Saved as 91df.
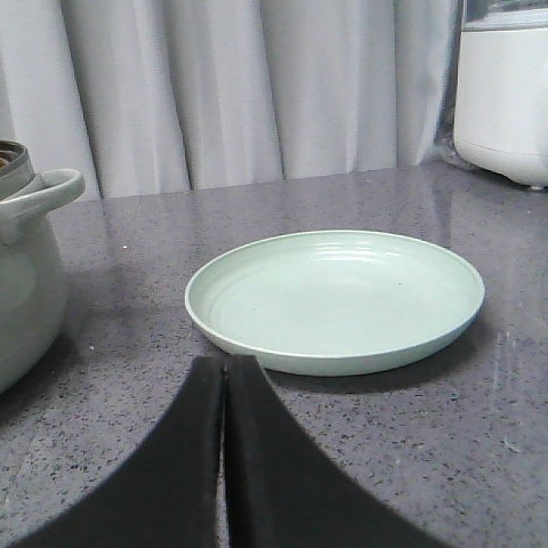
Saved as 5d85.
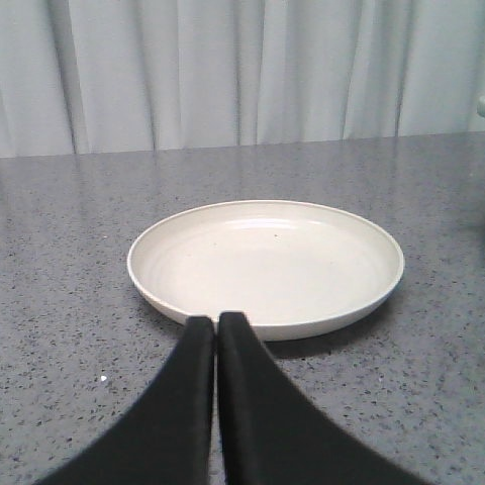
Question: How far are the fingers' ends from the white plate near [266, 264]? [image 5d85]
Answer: 27.7 cm

